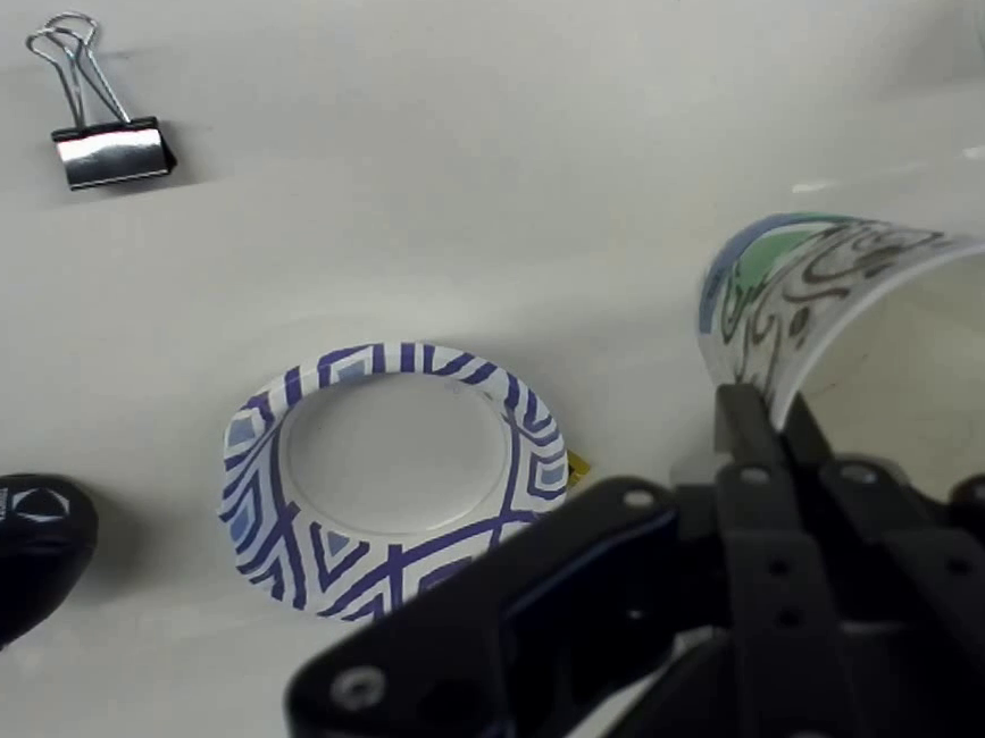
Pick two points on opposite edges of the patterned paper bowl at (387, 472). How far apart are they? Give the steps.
Physical size ≈ 14.2 cm
Edges: (235, 559), (516, 378)
Apparent size = √((516 - 235)² + (559 - 378)²) = 334 px
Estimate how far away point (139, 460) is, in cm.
36.1
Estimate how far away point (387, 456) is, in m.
0.388
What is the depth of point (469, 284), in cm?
35.6
